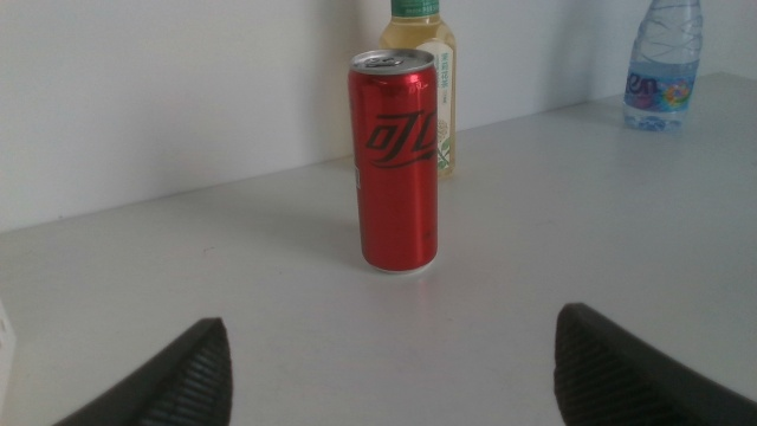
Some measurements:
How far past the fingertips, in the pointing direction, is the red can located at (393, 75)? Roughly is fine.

I'd say 22 cm.

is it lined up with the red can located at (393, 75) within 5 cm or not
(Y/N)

Y

